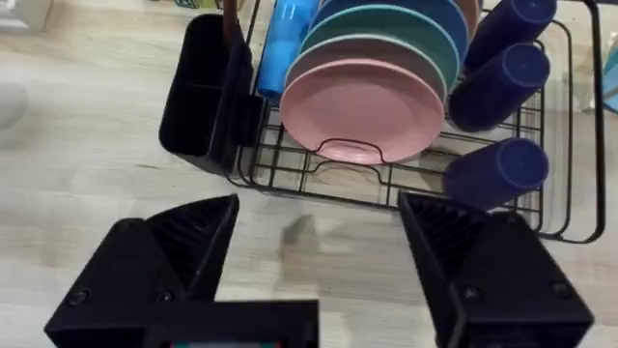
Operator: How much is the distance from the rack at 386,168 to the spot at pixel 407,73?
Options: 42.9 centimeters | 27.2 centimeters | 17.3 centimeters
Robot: 17.3 centimeters
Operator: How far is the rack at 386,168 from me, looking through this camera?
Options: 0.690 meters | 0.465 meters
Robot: 0.465 meters
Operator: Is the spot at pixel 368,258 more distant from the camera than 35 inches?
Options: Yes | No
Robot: No
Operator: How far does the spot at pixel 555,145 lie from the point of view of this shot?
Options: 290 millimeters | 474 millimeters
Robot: 474 millimeters
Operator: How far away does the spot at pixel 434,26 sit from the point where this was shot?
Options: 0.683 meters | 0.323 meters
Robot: 0.323 meters
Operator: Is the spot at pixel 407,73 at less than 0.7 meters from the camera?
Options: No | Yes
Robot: Yes
